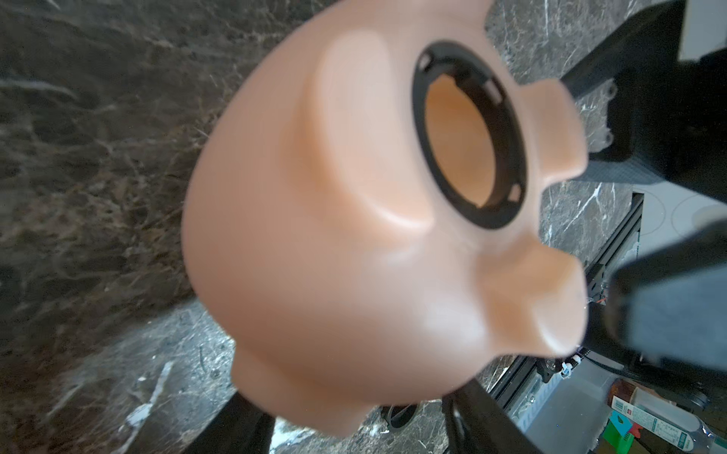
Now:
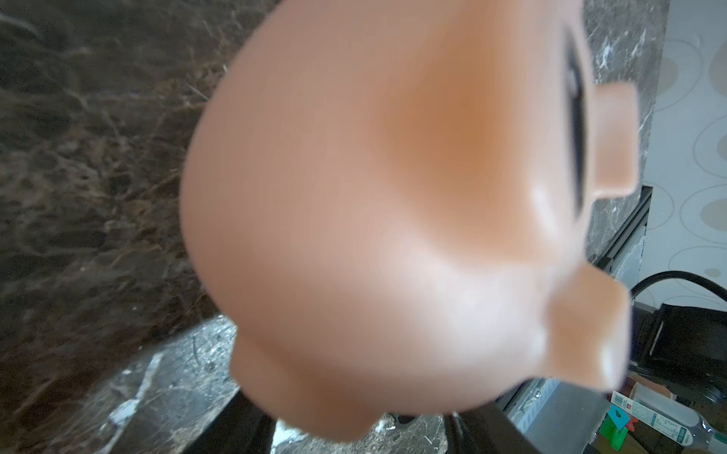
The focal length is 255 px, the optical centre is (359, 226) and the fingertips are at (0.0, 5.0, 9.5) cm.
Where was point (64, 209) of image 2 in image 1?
[92, 238]
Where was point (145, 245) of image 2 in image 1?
[159, 267]
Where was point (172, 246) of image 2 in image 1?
[182, 267]
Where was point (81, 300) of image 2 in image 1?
[104, 316]
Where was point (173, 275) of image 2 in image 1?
[182, 292]
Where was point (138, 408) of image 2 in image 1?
[152, 411]
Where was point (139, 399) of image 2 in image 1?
[152, 403]
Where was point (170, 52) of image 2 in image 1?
[182, 103]
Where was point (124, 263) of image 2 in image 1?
[141, 283]
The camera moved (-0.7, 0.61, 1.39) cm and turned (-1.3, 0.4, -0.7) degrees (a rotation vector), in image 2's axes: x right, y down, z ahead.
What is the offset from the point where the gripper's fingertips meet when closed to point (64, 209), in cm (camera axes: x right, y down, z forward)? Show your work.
In image 1: (92, 238)
Lens distortion: small
Corrected for the turn = (92, 238) rotated by (1.3, -0.4, 0.7) degrees = (88, 229)
Shift in x = 88 - 64 = 24 px
Pixels from centre = 88 - 359 = -271 px
Depth = (focal length * move right - pixels from centre * move ahead) / shift = (255 * (-0.7) - (-271) * 1.39) / 24 = (-178.5 - (-376.69)) / 24 = 198.19 / 24 = 8.3 cm
Right of the camera = (x - centre x) * depth / focal length = (64 - 359) * 8.3 / 255 = -9.6 cm
Down from the camera = (y - centre y) * depth / focal length = (209 - 226) * 8.3 / 255 = -0.6 cm
From the fingertips = (right, down, depth) - fingertips = (-9.6, -0.6, 8.3) - (0.0, 5.0, 9.5) = (-9.6, -5.6, -1.2) cm
Between the fingers? no
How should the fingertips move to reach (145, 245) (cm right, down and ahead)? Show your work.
In image 1: (159, 267)
Lens distortion: small, but non-square pixels can throw off triangulation
Depth ~ 9.4 cm
Right of the camera = (x - centre x) * depth / focal length = (145 - 359) * 9.4 / 255 = -7.9 cm
Down from the camera = (y - centre y) * depth / focal length = (245 - 226) * 9.4 / 255 = 0.7 cm
From the fingertips = (right, down, depth) - fingertips = (-7.9, 0.7, 9.4) - (0.0, 5.0, 9.5) = (-7.9, -4.3, -0.1) cm
Between the fingers? no
